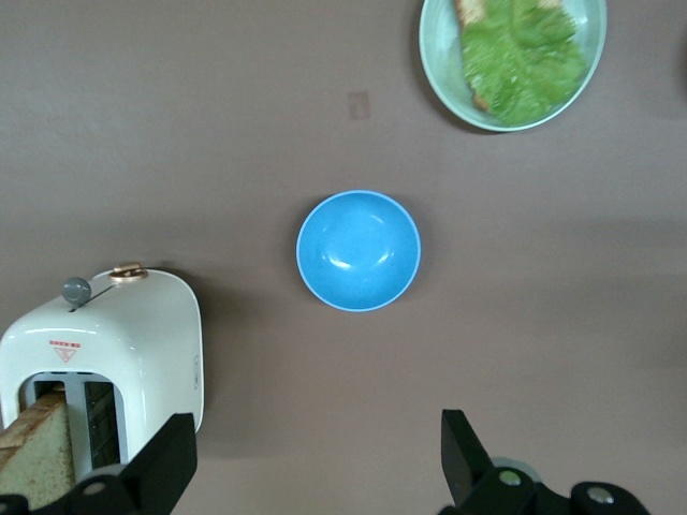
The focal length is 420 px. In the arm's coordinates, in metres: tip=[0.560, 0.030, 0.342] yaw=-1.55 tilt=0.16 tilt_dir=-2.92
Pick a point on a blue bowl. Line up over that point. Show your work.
Blue bowl: pixel (359, 240)
Spot straight below the gripper: (328, 246)
Gap right in the image: about 0.036 m
Gap up in the image: about 0.005 m
Image right, in the arm's axes = (cos(yaw), sin(yaw)) = (cos(-1.55), sin(-1.55)) = (0.021, -1.000)
Image up, in the arm's axes = (-sin(yaw), cos(yaw)) = (1.000, 0.021)
Move = gap right * image right + gap up * image up = 0.036 * (0.021, -1.000) + 0.005 * (1.000, 0.021) = (0.006, -0.036) m
Goal = tip + move = (0.560, 0.030) + (0.006, -0.036) = (0.566, -0.006) m
Length of the move = sqrt(0.006^2 + (-0.036)^2) = 0.036 m
Lined up already (within 0.02 m)? 0.036 >= 0.02, so no
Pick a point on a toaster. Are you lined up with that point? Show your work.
Toaster: pixel (115, 342)
Spot straight below the gripper: (328, 246)
Gap right in the image: about -0.184 m
Gap up in the image: about -0.049 m
Image right, in the arm's axes = (cos(yaw), sin(yaw)) = (cos(-1.55), sin(-1.55)) = (0.021, -1.000)
Image up, in the arm's axes = (-sin(yaw), cos(yaw)) = (1.000, 0.021)
Move = gap right * image right + gap up * image up = -0.184 * (0.021, -1.000) + (-0.049) * (1.000, 0.021) = (-0.053, 0.183) m
Goal = tip + move = (0.560, 0.030) + (-0.053, 0.183) = (0.507, 0.213) m
Length of the move = sqrt((-0.053)^2 + 0.183^2) = 0.191 m
Lined up (within 0.02 m)? 0.191 >= 0.02, so no
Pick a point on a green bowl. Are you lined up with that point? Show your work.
Green bowl: pixel (440, 31)
Spot straight below the gripper: (328, 246)
Gap right in the image: about 0.128 m
Gap up in the image: about 0.232 m
Image right, in the arm's axes = (cos(yaw), sin(yaw)) = (cos(-1.55), sin(-1.55)) = (0.021, -1.000)
Image up, in the arm's axes = (-sin(yaw), cos(yaw)) = (1.000, 0.021)
Move = gap right * image right + gap up * image up = 0.128 * (0.021, -1.000) + 0.232 * (1.000, 0.021) = (0.235, -0.123) m
Goal = tip + move = (0.560, 0.030) + (0.235, -0.123) = (0.795, -0.093) m
Length of the move = sqrt(0.235^2 + (-0.123)^2) = 0.265 m
Lined up (within 0.02 m)? 0.265 >= 0.02, so no
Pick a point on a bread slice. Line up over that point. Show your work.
Bread slice: pixel (470, 16)
Spot straight below the gripper: (328, 246)
Gap right in the image: about 0.156 m
Gap up in the image: about 0.243 m
Image right, in the arm's axes = (cos(yaw), sin(yaw)) = (cos(-1.55), sin(-1.55)) = (0.021, -1.000)
Image up, in the arm's axes = (-sin(yaw), cos(yaw)) = (1.000, 0.021)
Move = gap right * image right + gap up * image up = 0.156 * (0.021, -1.000) + 0.243 * (1.000, 0.021) = (0.246, -0.151) m
Goal = tip + move = (0.560, 0.030) + (0.246, -0.151) = (0.806, -0.121) m
Length of the move = sqrt(0.246^2 + (-0.151)^2) = 0.289 m
Lined up already (within 0.02 m)? 0.289 >= 0.02, so no
